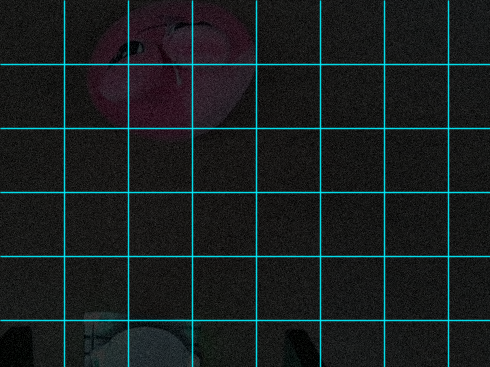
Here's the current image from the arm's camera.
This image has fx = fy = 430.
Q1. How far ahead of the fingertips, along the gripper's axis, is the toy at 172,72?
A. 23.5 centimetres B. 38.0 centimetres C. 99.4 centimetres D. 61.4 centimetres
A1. A

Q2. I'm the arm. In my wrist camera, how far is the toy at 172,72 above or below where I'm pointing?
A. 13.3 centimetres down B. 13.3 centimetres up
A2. B

